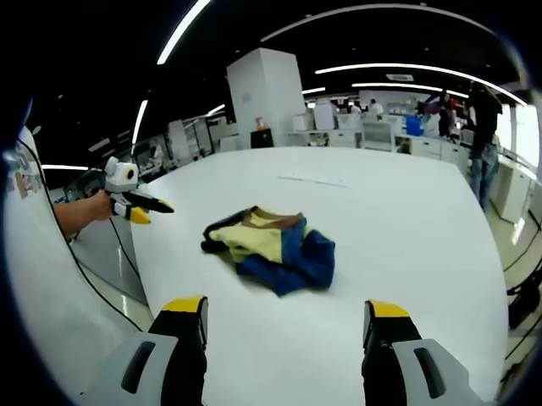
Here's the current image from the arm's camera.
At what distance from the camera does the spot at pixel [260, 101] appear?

Around 261.8 cm.

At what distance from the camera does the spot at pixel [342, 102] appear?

Around 404.0 cm.

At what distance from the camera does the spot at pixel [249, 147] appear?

Around 188.4 cm.

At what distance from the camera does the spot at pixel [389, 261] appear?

Around 23.8 cm.

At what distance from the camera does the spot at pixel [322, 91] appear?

Around 498.1 cm.

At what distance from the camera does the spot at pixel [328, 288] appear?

Around 22.5 cm.

